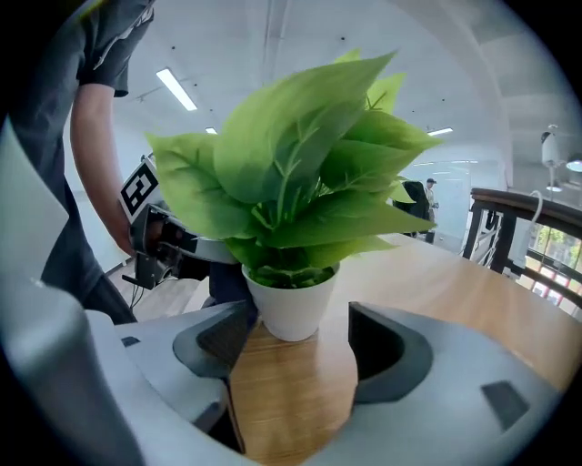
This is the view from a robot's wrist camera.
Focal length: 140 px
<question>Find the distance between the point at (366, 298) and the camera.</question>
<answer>About 24 cm</answer>
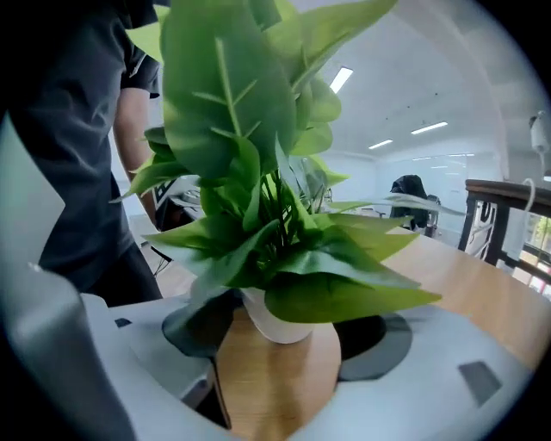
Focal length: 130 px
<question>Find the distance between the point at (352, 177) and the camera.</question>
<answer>About 460 cm</answer>
